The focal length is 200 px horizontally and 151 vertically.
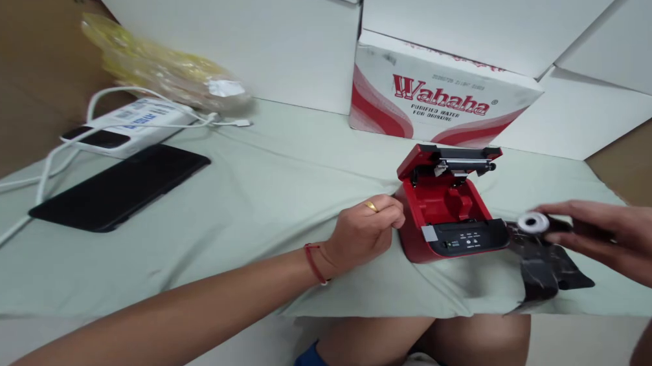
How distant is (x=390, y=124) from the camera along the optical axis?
0.441 metres

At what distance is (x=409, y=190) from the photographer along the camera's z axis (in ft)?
0.856

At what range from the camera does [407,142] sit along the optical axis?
451 millimetres

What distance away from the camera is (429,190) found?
0.318 meters

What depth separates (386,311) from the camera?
23.4 cm

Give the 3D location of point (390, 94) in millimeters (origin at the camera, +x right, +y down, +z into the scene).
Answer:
(114, -209, 377)

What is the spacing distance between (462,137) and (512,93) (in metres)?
0.139

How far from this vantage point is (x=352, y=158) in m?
0.400

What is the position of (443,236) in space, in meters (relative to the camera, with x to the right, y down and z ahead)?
(0.130, 0.080, 0.203)

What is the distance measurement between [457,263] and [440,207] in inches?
4.84

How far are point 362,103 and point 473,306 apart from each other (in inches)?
19.18

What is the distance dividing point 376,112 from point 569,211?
15.30 inches

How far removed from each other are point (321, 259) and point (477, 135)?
46.7 centimetres

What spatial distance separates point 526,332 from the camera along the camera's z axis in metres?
0.232

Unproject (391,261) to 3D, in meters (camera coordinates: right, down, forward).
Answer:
(0.086, 0.146, 0.266)

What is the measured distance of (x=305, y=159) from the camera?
0.398m

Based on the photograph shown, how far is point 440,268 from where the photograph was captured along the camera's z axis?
25.9 cm
